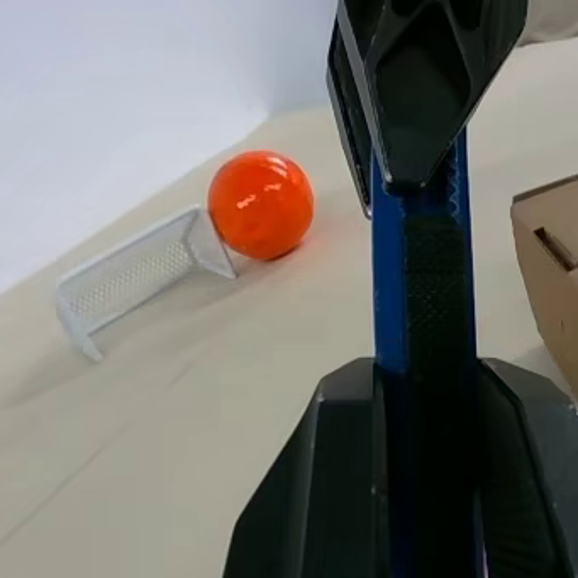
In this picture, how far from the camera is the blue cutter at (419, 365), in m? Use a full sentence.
In this image, the depth of the blue cutter at (419, 365) is roughly 0.085 metres.

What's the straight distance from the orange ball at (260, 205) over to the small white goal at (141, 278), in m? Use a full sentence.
Taking depth into account, the orange ball at (260, 205) and the small white goal at (141, 278) are 0.092 metres apart.

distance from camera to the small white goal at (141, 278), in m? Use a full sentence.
By my estimate, the small white goal at (141, 278) is 0.434 metres from the camera.

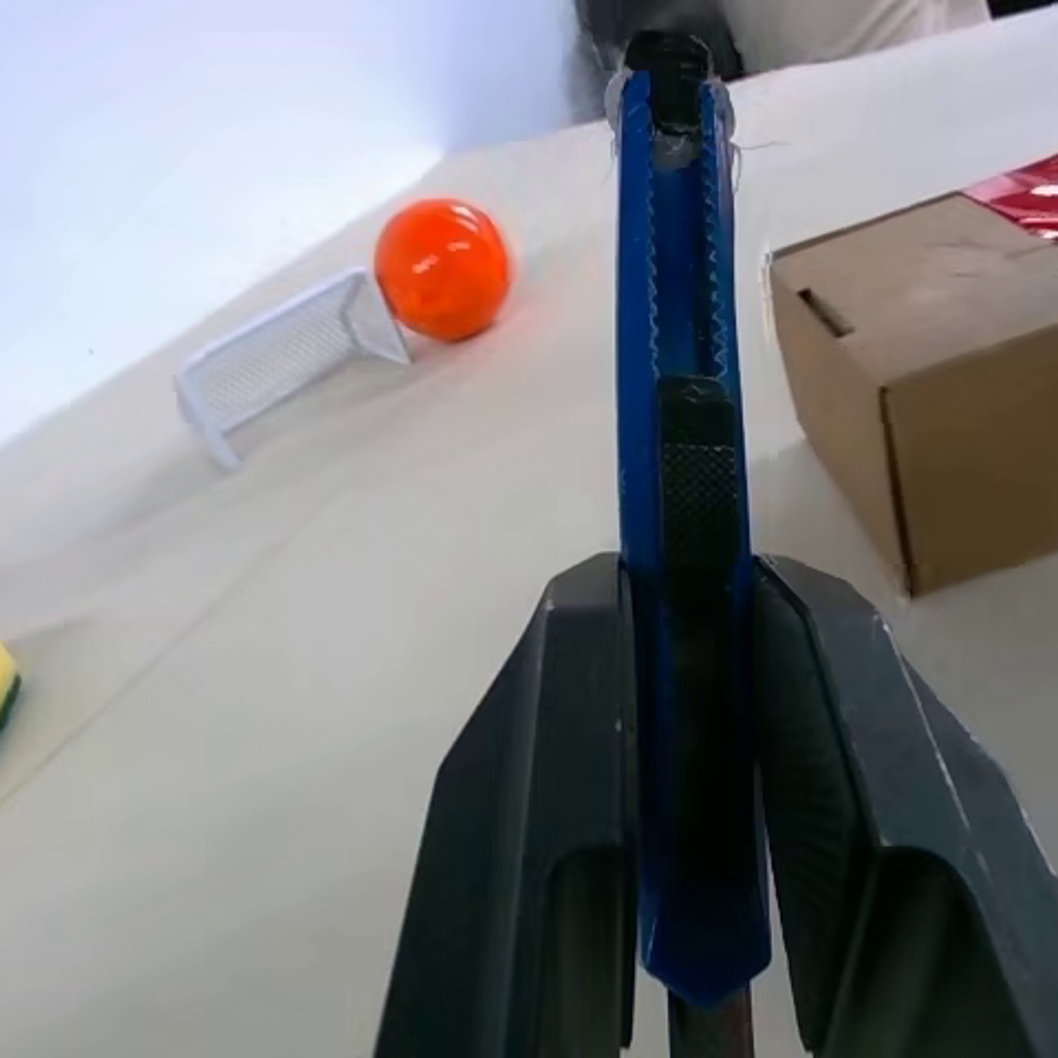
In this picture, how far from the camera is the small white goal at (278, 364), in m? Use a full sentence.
In this image, the depth of the small white goal at (278, 364) is roughly 0.429 metres.

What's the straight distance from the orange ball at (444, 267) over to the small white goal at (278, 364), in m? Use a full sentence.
Taking depth into account, the orange ball at (444, 267) and the small white goal at (278, 364) are 0.095 metres apart.

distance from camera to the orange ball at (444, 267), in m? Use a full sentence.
By my estimate, the orange ball at (444, 267) is 0.424 metres from the camera.

